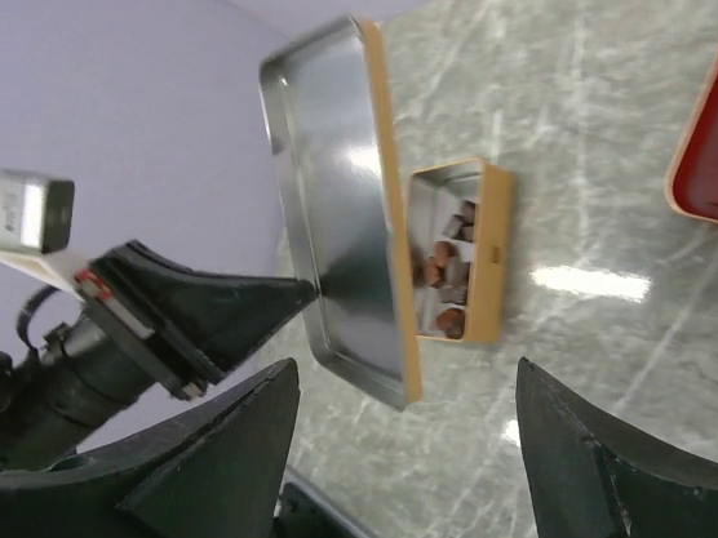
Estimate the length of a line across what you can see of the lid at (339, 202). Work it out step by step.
True size ≈ 18.9 cm
Edges: (317, 31), (365, 390)
Size in the image = √((365 − 317)² + (390 − 31)²) = 362 px
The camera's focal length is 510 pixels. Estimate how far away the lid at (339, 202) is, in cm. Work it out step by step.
Distance from the camera = focal length × true size ÷ size in the image = 510 × 18.9 ÷ 362 = 26.6 cm
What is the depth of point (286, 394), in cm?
13.5
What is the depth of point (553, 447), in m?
0.103
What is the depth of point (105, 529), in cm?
6.0
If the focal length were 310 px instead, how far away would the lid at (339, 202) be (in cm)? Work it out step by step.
Distance from the camera = focal length × true size ÷ size in the image = 310 × 18.9 ÷ 362 = 16.2 cm
